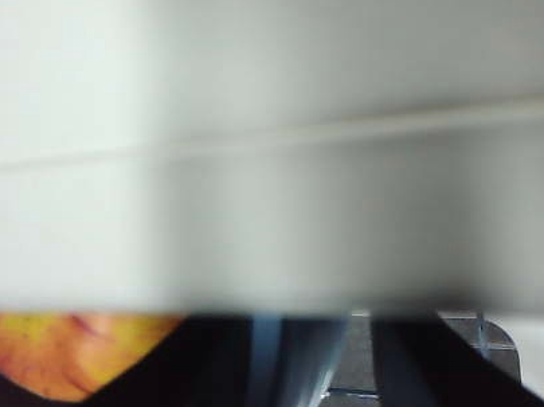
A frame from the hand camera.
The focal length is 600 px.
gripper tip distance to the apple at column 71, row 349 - 1.9 inches
